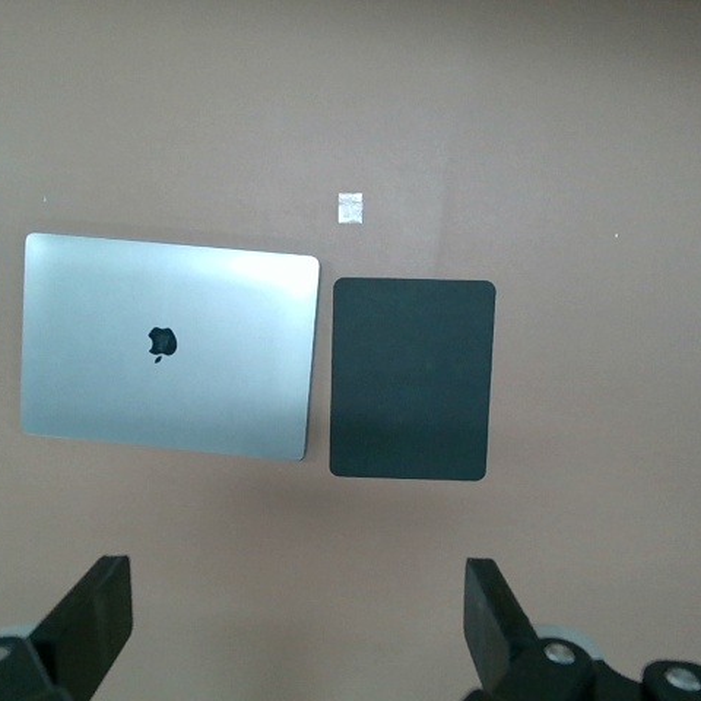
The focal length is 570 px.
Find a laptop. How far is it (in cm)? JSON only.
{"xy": [159, 343], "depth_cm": 58.3}
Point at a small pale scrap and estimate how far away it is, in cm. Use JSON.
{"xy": [351, 200], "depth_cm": 56.7}
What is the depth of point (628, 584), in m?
0.59
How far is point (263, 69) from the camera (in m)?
0.56
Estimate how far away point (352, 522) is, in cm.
60.2
